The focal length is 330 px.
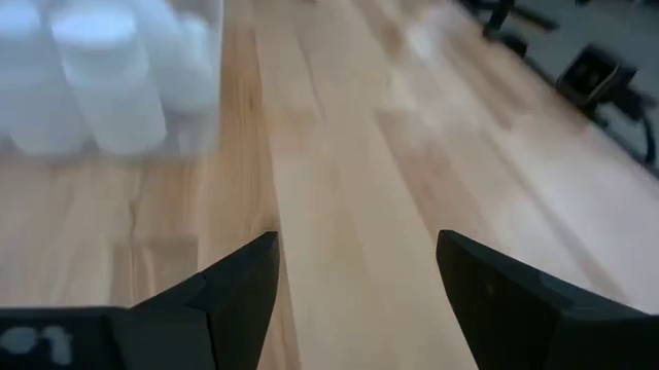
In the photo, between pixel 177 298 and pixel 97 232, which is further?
pixel 97 232

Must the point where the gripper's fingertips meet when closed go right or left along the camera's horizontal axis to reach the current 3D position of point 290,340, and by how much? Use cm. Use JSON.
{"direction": "left", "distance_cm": 2.8}

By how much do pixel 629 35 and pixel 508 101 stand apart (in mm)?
4261

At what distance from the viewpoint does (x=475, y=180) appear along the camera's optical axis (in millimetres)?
242

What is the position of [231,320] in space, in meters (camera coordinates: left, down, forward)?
(0.021, 0.027, 0.069)

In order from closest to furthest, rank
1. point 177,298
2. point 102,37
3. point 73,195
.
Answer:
point 177,298 < point 102,37 < point 73,195

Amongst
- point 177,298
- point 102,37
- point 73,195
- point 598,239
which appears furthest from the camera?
point 598,239

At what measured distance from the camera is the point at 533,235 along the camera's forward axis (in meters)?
0.21

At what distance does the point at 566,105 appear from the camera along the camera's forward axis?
0.35 meters

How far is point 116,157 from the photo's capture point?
0.20 m

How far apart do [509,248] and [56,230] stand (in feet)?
0.82

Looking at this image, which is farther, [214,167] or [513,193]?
[513,193]

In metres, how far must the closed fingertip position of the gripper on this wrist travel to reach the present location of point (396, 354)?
0.07

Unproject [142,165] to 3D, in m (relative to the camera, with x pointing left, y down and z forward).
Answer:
(0.114, -0.013, 0.199)

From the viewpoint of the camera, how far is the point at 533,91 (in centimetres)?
35.8

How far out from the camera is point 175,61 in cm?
20.6

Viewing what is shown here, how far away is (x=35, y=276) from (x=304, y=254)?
0.397 feet

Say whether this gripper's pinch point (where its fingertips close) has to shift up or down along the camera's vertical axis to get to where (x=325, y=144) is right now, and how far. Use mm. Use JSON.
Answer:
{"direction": "up", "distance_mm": 51}

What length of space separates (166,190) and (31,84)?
7.7 centimetres

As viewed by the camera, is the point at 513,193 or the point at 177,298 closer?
the point at 177,298

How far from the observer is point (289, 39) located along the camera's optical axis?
1.130ft

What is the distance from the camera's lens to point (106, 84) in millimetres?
160

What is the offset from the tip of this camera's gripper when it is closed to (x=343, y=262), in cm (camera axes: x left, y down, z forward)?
(0.4, 2.1, 6.8)

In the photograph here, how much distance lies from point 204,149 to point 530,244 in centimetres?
21.8

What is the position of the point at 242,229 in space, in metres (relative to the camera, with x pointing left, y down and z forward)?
(0.049, 0.023, 0.182)

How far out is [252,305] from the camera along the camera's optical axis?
80 millimetres

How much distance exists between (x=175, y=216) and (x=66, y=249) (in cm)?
5.0
